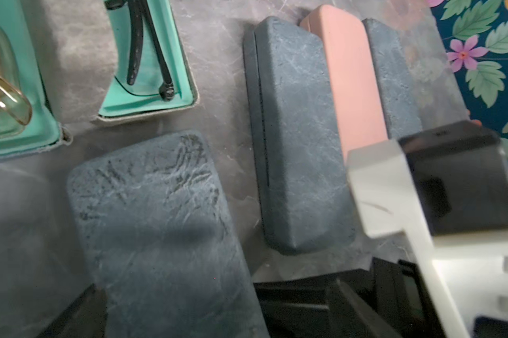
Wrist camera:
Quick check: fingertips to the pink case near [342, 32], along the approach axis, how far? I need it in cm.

20.2 centimeters along the approach axis.

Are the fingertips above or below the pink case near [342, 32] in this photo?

In the photo, the fingertips are below the pink case near [342, 32].

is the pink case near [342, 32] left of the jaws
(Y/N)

N

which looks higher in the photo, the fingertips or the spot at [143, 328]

The fingertips are higher in the photo.

